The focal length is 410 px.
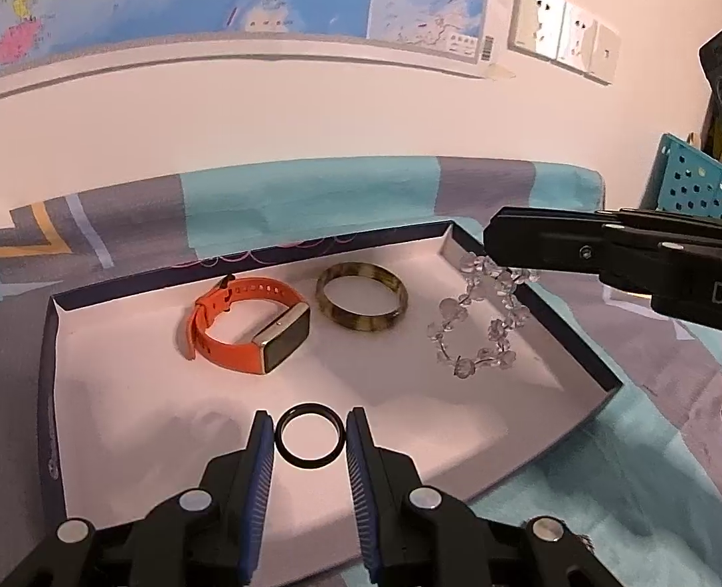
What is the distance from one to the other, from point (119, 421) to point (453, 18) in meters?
0.42

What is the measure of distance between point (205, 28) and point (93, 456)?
28.8cm

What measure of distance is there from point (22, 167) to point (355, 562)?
33.4 cm

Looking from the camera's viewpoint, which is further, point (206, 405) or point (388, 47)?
point (388, 47)

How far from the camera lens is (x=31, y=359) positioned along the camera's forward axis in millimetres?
180

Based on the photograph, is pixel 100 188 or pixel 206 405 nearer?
pixel 206 405

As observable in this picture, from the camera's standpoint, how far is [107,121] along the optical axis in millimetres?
241

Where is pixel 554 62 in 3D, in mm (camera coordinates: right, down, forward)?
(252, -289, 413)

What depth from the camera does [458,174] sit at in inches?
16.69

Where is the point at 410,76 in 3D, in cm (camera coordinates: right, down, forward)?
(5.2, -20.5, 34.7)

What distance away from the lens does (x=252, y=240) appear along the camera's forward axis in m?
0.33

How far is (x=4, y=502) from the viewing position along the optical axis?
0.12 m

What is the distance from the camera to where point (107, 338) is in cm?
20.5

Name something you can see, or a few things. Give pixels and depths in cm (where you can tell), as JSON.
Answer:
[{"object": "clear bead bracelet", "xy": [480, 314]}, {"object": "mottled bangle", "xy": [362, 295]}, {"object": "black ring", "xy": [309, 438]}, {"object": "tray", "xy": [55, 314], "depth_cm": 18.5}, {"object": "orange watch", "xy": [251, 324]}]

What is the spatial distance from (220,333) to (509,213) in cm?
17.0

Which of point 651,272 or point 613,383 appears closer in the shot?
point 651,272

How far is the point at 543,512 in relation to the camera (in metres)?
0.17

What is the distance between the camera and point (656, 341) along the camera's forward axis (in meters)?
0.30
